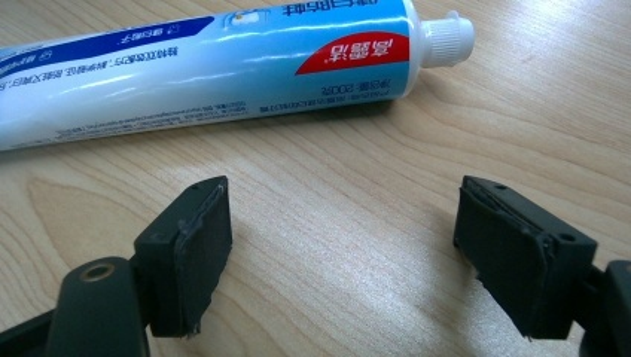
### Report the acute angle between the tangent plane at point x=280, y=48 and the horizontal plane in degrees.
approximately 35°

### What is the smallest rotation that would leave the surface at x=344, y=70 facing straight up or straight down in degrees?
approximately 64°

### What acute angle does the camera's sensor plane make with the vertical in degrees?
approximately 61°

